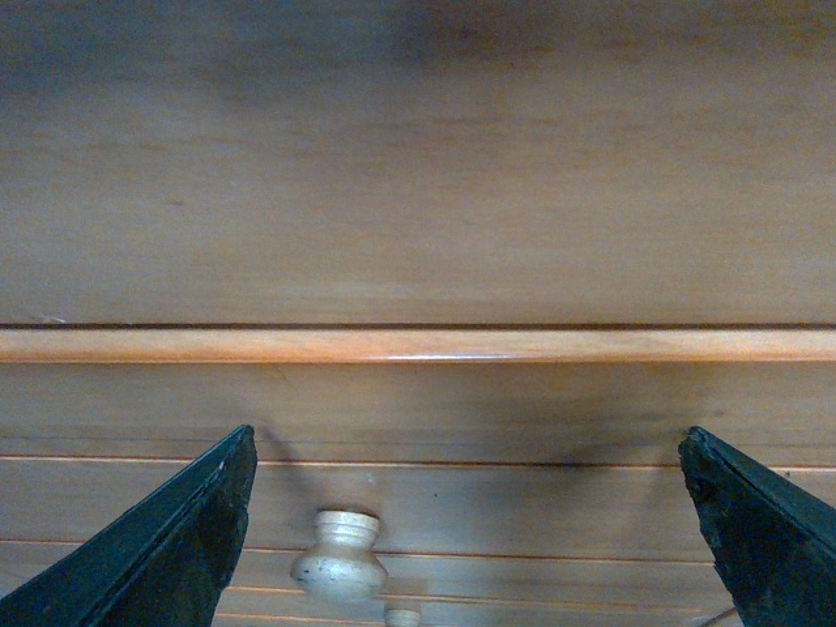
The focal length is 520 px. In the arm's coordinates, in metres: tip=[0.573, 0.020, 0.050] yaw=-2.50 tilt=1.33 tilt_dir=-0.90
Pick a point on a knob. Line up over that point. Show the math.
Knob: at (341, 555)
Spot straight below the gripper: (459, 436)
Offset right in the picture ≈ -0.031 m
Offset up in the picture ≈ -0.007 m
Picture right, in the arm's axes = (cos(yaw), sin(yaw)) = (cos(-2.50), sin(-2.50)) = (-0.801, -0.598)
Picture up, in the arm's axes = (-sin(yaw), cos(yaw)) = (0.598, -0.801)
Move = offset right × picture right + offset up × picture up = -0.031 × (-0.801, -0.598) + (-0.007) × (0.598, -0.801) = (0.021, 0.024) m
New position = tip + move = (0.573, 0.020) + (0.021, 0.024) = (0.594, 0.044) m
Length of the move = √(0.021² + 0.024²) = 0.032 m
Already lined up (within 0.02 m)? 0.032 ≥ 0.02, so no
